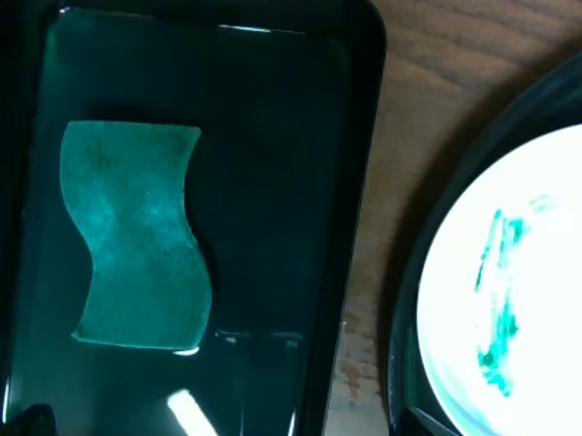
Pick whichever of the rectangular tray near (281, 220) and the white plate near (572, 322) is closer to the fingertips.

the rectangular tray

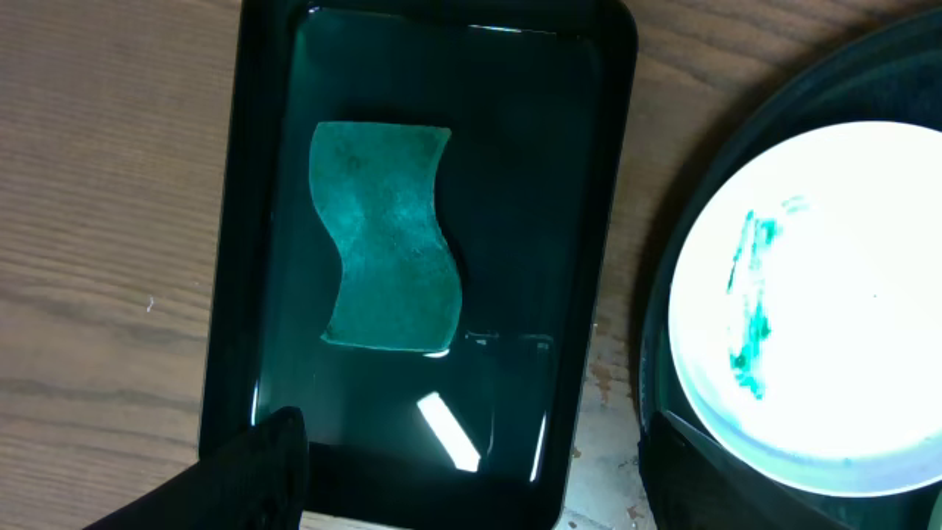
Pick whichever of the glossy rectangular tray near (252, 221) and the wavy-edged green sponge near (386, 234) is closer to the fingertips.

the wavy-edged green sponge

